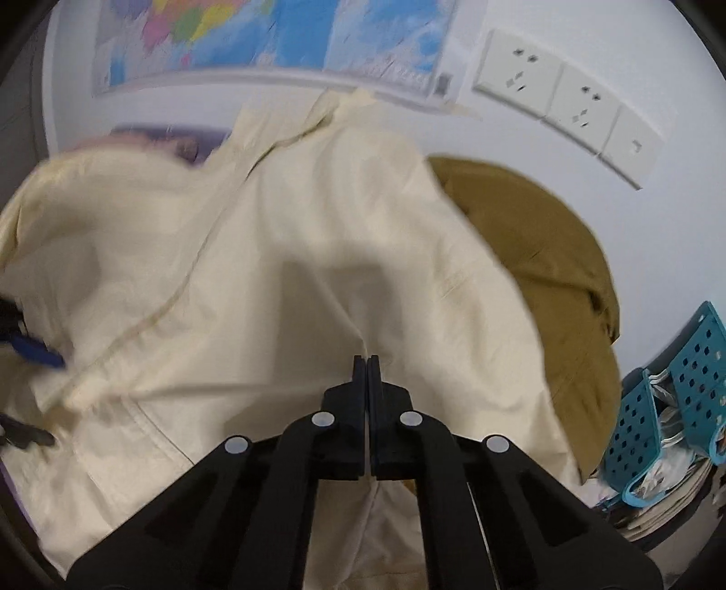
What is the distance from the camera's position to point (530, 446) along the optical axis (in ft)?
0.421

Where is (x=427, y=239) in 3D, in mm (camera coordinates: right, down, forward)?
(43, -36, 182)

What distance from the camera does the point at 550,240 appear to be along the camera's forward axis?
9.03 inches

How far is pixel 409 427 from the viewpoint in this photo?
7.1cm

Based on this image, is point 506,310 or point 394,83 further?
point 394,83

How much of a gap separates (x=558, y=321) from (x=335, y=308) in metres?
0.187

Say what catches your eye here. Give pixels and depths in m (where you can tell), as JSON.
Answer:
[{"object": "teal perforated basket", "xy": [657, 408]}, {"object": "map", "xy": [272, 36]}, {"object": "olive-brown garment", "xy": [536, 253], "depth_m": 0.221}]

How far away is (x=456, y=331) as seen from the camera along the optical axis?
15.4 centimetres

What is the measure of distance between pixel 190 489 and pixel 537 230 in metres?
0.310

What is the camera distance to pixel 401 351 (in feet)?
0.470

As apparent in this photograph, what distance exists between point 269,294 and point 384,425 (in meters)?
0.120

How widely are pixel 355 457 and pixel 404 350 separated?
0.085 metres

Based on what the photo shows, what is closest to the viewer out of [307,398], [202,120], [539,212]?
[307,398]

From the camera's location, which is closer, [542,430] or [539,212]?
[542,430]

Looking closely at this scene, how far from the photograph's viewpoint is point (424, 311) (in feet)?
0.518

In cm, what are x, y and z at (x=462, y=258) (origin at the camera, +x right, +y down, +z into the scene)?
(6.5, -2.2, 17.4)

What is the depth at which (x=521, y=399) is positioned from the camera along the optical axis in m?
0.141

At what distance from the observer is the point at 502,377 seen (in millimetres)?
144
